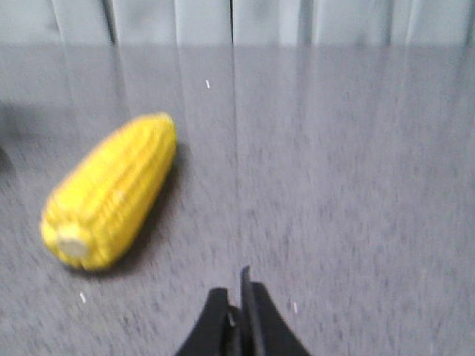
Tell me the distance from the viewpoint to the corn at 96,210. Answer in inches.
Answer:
9.9
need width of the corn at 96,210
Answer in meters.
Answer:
0.055
